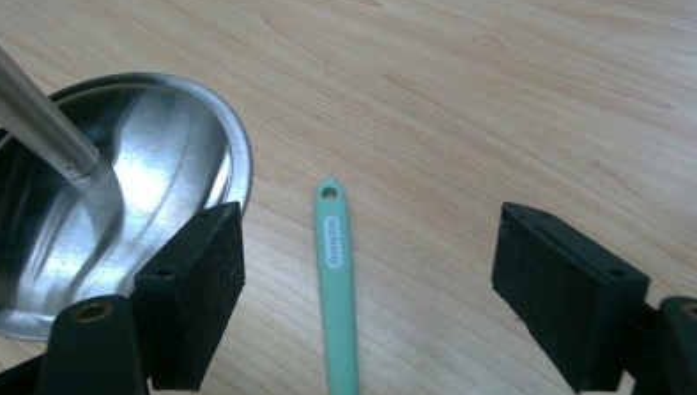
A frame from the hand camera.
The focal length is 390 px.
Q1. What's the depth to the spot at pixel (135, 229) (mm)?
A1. 175mm

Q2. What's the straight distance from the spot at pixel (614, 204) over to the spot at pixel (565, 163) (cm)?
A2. 2.9cm

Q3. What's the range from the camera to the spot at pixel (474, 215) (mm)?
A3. 180mm

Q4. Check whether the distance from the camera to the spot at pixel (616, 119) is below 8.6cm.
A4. No

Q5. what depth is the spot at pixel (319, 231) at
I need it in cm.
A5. 17.0cm

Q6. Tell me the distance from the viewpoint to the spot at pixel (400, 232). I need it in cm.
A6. 17.6cm

